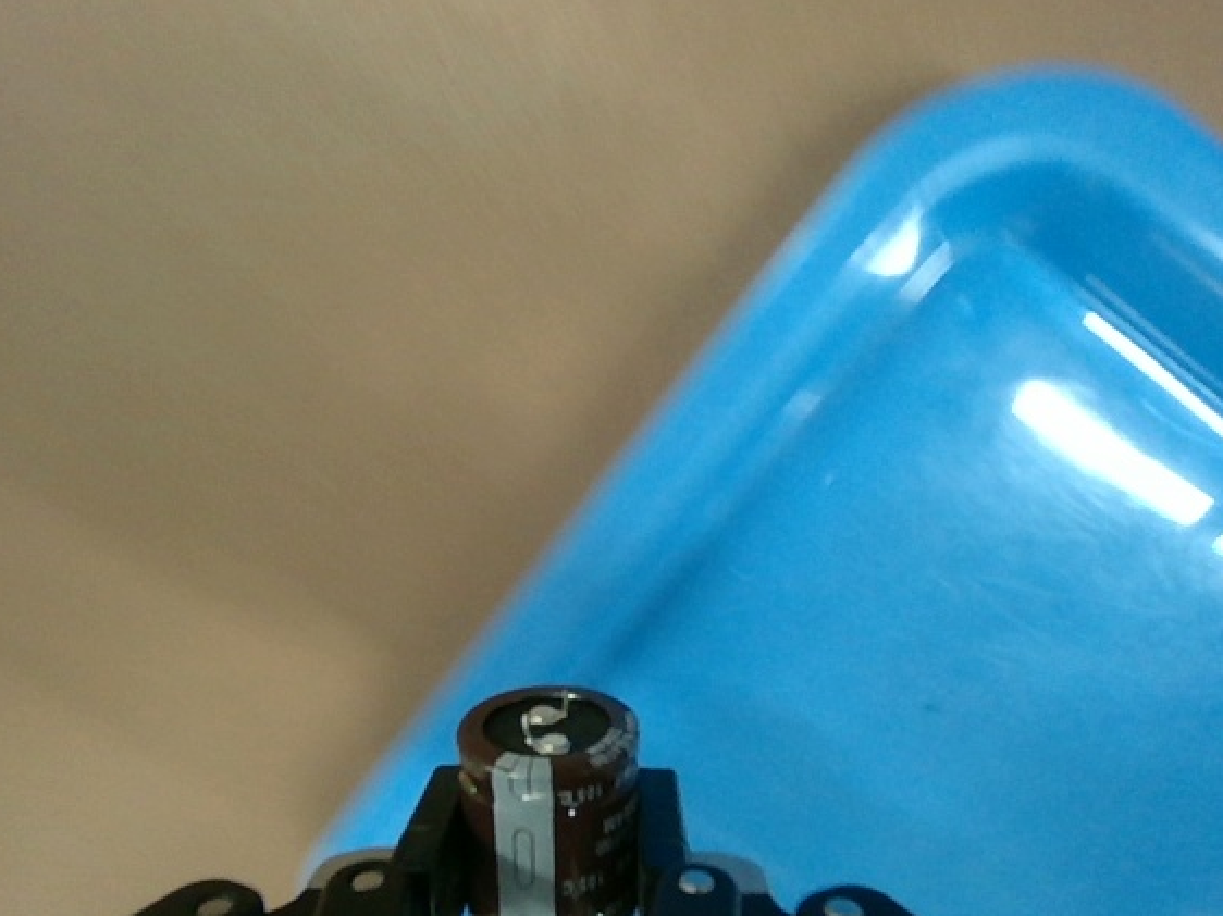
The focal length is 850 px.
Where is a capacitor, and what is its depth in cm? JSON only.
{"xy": [547, 756], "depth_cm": 12.7}
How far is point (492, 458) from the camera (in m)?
0.204
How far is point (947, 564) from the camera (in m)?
0.188
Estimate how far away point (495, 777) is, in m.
0.126
